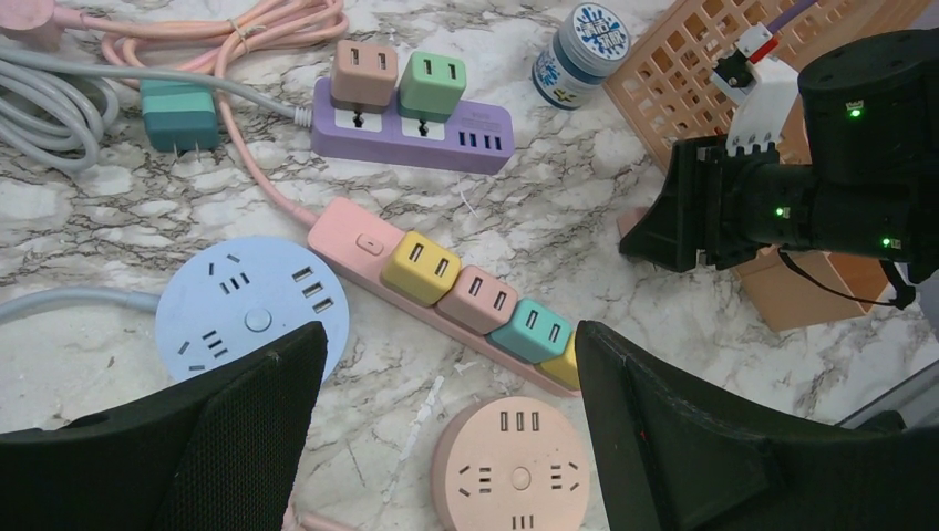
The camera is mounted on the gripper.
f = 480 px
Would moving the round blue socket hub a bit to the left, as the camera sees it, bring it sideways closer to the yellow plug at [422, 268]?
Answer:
no
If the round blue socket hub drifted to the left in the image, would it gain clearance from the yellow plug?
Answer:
yes
